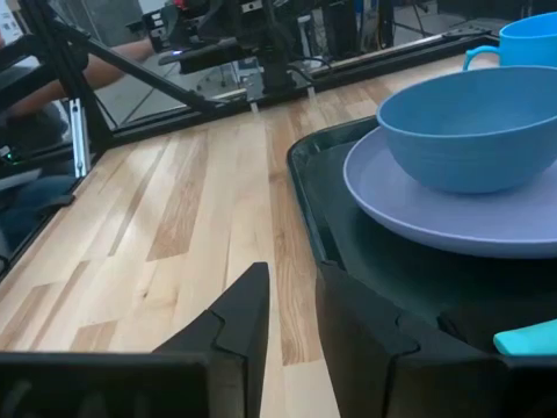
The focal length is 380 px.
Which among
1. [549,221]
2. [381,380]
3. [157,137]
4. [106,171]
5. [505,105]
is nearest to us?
[381,380]

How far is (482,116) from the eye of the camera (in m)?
0.37

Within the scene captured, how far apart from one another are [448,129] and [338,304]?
35.2cm

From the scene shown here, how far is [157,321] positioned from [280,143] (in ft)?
1.07

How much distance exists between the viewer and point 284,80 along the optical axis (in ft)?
2.25

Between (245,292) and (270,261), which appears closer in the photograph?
(245,292)

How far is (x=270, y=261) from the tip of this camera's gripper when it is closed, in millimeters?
229

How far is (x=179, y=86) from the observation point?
26.91 inches

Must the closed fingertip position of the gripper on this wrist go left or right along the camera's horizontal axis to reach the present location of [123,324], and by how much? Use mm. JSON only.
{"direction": "left", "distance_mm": 134}

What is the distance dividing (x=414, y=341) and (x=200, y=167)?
508 mm

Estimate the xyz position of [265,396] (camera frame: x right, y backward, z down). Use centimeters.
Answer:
(-0.8, -23.1, 11.6)

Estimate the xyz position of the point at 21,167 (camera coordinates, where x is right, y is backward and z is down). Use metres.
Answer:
(-0.522, -0.728, -0.084)

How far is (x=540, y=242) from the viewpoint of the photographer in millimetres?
231

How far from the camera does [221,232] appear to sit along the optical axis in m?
0.39

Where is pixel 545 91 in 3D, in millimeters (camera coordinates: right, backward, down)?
(223, -326, -98)

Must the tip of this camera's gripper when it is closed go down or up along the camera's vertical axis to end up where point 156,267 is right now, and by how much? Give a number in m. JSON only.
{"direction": "down", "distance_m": 0.039}

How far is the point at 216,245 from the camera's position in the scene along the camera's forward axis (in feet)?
1.23

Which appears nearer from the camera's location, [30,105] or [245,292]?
[245,292]

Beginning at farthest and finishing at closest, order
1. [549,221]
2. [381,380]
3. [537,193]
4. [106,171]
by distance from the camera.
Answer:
[106,171] → [537,193] → [549,221] → [381,380]

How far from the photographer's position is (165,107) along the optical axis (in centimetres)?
77.6

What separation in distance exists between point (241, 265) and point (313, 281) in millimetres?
71

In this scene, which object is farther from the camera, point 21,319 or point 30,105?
point 30,105

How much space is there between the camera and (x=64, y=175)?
0.67 metres

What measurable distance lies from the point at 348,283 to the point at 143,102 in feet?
2.53

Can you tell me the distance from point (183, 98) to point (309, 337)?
0.56 metres

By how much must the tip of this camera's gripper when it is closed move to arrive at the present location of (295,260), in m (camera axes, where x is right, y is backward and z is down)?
(0.011, -0.220, 0.026)

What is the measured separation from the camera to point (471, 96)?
37.1 centimetres
